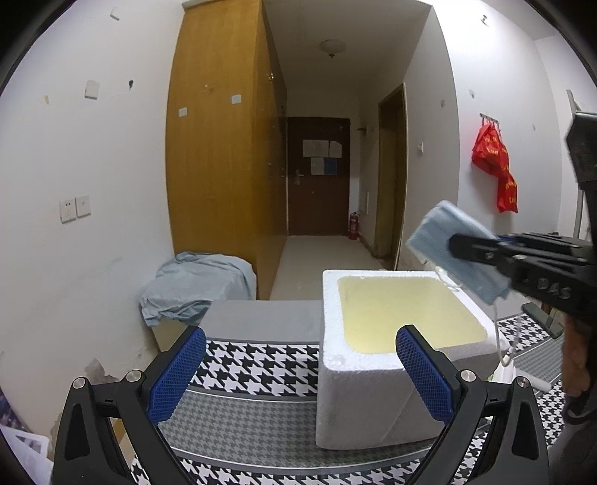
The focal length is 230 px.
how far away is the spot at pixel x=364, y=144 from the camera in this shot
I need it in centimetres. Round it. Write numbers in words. Three hundred fifteen centimetres.
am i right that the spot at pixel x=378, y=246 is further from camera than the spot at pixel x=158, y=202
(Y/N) Y.
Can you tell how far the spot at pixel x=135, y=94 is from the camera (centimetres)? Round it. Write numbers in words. Seventy-four centimetres.
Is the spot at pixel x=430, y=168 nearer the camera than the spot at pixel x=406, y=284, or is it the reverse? The spot at pixel x=406, y=284.
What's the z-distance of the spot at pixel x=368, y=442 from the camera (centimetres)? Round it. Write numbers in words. Nineteen centimetres.
